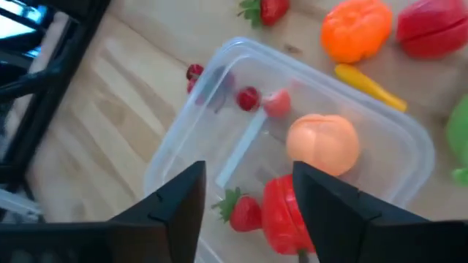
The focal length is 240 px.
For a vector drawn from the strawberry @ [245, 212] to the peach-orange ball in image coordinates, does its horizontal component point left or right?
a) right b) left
a
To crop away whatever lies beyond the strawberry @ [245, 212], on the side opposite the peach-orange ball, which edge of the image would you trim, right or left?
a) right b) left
b
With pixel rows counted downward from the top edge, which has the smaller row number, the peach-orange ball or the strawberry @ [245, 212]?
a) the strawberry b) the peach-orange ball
b
